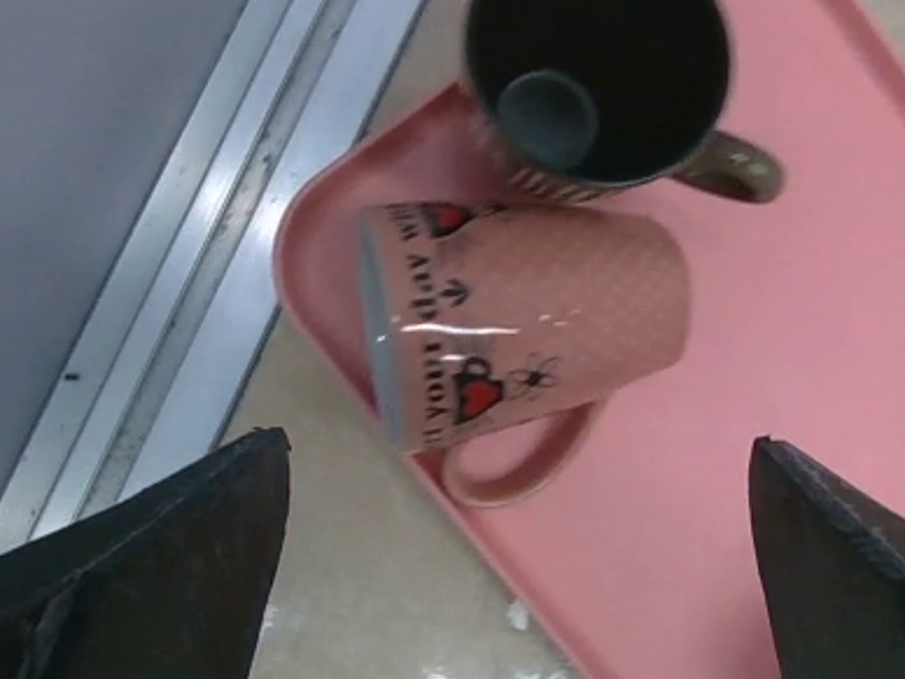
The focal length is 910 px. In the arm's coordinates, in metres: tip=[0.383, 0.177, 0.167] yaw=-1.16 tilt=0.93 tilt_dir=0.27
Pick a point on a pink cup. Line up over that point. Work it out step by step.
Pink cup: at (518, 320)
Spot straight below the gripper: (468, 423)
Gap right in the image ≈ 0.012 m
Gap up in the image ≈ 0.026 m
Image right, in the arm's axes = (cos(yaw), sin(yaw)) = (cos(-1.16), sin(-1.16)) = (0.399, -0.917)
Image up, in the arm's axes = (-sin(yaw), cos(yaw)) = (0.917, 0.399)
Move = gap right × image right + gap up × image up = 0.012 × (0.399, -0.917) + 0.026 × (0.917, 0.399) = (0.029, -0.001) m
Goal = tip + move = (0.383, 0.177) + (0.029, -0.001) = (0.412, 0.176) m
Length of the move = √(0.029² + (-0.001)²) = 0.029 m
Lined up already (within 0.02 m)? 0.029 ≥ 0.02, so no
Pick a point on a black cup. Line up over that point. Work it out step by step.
Black cup: at (595, 52)
Spot straight below the gripper: (468, 423)
Gap right in the image ≈ 0.040 m
Gap up in the image ≈ 0.110 m
Image right, in the arm's axes = (cos(yaw), sin(yaw)) = (cos(-1.16), sin(-1.16)) = (0.399, -0.917)
Image up, in the arm's axes = (-sin(yaw), cos(yaw)) = (0.917, 0.399)
Move = gap right × image right + gap up × image up = 0.040 × (0.399, -0.917) + 0.110 × (0.917, 0.399) = (0.117, 0.007) m
Goal = tip + move = (0.383, 0.177) + (0.117, 0.007) = (0.500, 0.184) m
Length of the move = √(0.117² + 0.007²) = 0.117 m
Lined up already (within 0.02 m)? 0.117 ≥ 0.02, so no
